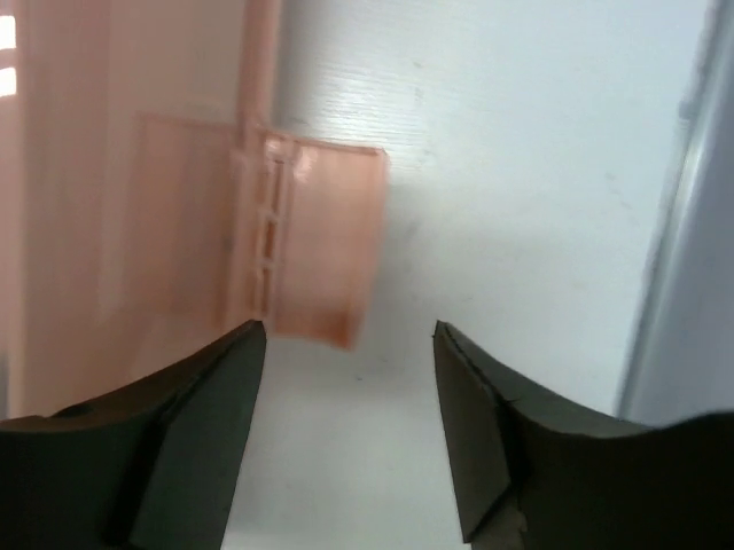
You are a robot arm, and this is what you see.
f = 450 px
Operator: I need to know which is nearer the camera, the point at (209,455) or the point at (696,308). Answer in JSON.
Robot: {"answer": "point at (209,455)"}
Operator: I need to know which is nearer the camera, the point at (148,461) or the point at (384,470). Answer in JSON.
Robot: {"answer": "point at (148,461)"}
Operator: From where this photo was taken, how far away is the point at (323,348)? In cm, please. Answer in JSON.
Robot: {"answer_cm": 30.7}
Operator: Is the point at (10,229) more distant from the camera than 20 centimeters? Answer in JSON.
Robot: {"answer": true}
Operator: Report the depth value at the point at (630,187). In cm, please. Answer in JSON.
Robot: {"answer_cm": 29.3}
